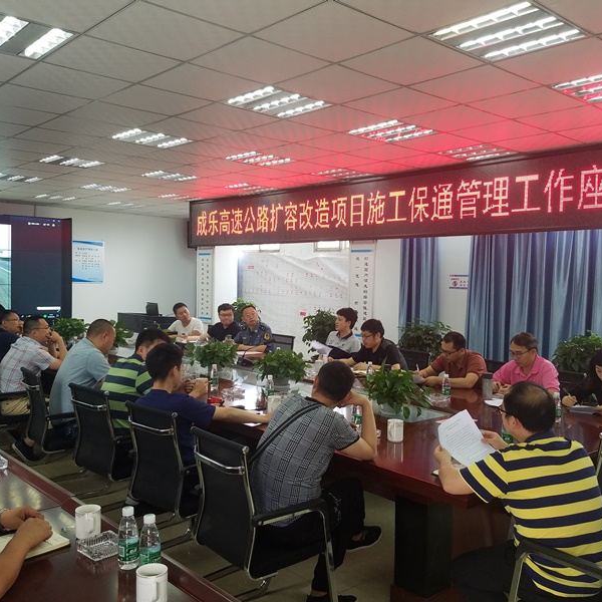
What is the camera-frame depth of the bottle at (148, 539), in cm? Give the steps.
Edges: (150, 513), (150, 563)
Physical span parallel to the image plane ≈ 15.1 cm
Apparent span = 563 - 513 = 50 px
Focal length ≈ 600 px
Depth = focal length * physical span / apparent span = 600 * 15.1 / 50 = 181.2 cm
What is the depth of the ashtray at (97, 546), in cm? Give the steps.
Edges: (77, 551), (118, 538)
Physical span parallel to the image plane ≈ 13.4 cm
Apparent span = sqrt((118 - 77)^2 + (551 - 538)^2) = 43 px
Depth = focal length * physical span / apparent span = 600 * 13.4 / 43 = 187.0 cm
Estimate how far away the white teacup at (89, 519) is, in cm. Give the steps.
Edges: (88, 504), (88, 538)
Physical span parallel to the image plane ≈ 11.7 cm
Apparent span = 538 - 504 = 34 px
Depth = focal length * physical span / apparent span = 600 * 11.7 / 34 = 206.5 cm
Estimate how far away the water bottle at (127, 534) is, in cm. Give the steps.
Edges: (128, 505), (128, 570)
Physical span parallel to the image plane ≈ 20.3 cm
Apparent span = 570 - 505 = 65 px
Depth = focal length * physical span / apparent span = 600 * 20.3 / 65 = 187.4 cm
